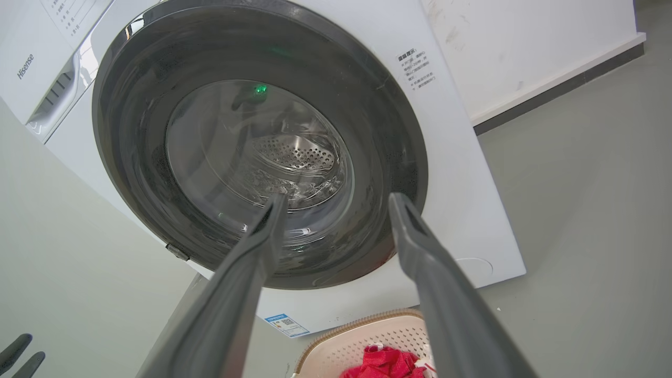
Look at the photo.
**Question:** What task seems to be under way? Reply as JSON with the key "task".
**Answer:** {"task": "doing laundry with a washing machine and a basket"}

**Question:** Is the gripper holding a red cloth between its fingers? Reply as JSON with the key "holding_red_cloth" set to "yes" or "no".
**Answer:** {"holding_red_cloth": "no"}

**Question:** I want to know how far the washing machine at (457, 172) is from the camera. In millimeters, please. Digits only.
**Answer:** 383

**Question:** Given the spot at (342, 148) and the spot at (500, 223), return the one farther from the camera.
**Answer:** spot at (500, 223)

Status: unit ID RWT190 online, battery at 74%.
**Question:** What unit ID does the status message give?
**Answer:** The unit ID is RWT190.

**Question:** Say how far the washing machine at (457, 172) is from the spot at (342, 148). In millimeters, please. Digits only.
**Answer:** 175

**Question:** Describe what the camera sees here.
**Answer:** A white front-loading machine with a large round dark-rimmed door stands on a grey floor, seen at a tilt. Below it is a light pink basket with something red inside. Two grey gripper fingers reach into the view from the bottom.

